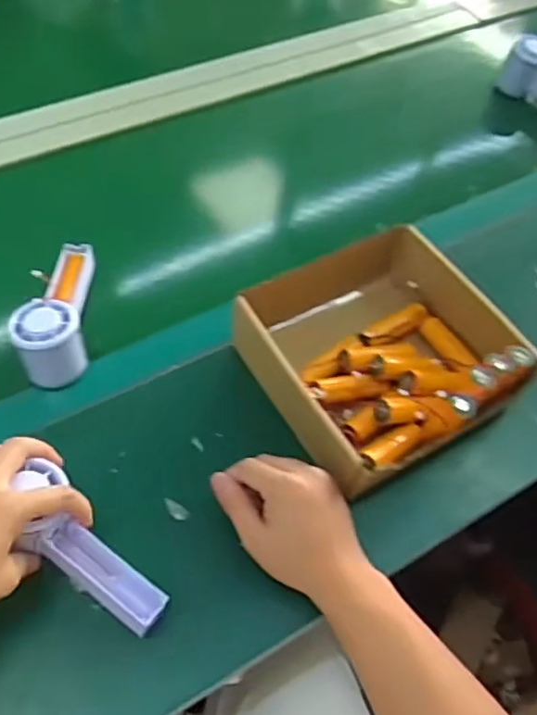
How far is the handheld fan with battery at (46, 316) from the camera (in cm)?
58.9
